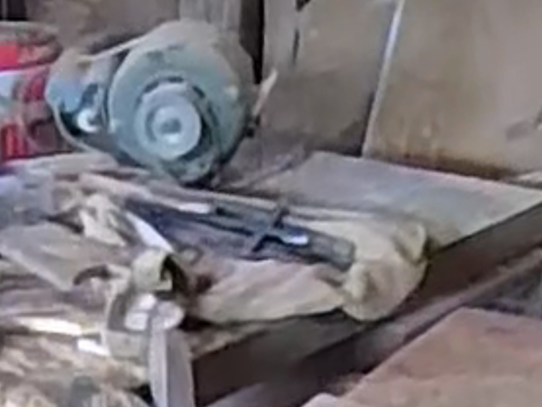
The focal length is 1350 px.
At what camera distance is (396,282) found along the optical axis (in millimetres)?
1258

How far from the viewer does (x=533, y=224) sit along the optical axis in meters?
1.516

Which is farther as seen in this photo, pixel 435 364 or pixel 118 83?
pixel 118 83

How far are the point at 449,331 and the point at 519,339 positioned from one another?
0.143ft

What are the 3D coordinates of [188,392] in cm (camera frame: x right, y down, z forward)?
(-6.9, 15.8, 113.1)

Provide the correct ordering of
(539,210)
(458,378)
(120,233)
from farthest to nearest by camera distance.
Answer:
(539,210), (120,233), (458,378)

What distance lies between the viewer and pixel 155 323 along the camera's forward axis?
3.619 feet

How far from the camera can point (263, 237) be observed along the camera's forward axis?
1.321 m

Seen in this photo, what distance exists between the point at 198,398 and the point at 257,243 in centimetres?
20.6

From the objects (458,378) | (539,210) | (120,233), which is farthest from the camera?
(539,210)

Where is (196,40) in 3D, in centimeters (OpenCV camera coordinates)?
(-8.3, -18.3, 150.9)

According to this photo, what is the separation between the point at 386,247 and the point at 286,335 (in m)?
0.163

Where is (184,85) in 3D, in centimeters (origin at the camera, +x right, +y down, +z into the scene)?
(-9.5, -13.1, 149.1)

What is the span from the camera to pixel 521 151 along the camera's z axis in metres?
2.022

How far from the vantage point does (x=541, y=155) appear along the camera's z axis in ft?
6.703

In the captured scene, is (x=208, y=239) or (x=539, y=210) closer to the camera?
(x=208, y=239)

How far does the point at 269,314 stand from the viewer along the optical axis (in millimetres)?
1182

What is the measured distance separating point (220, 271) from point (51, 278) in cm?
15.1

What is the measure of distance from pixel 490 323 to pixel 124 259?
0.470m

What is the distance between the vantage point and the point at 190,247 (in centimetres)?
129.7

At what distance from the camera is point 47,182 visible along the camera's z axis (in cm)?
144.7

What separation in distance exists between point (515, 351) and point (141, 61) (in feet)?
2.683
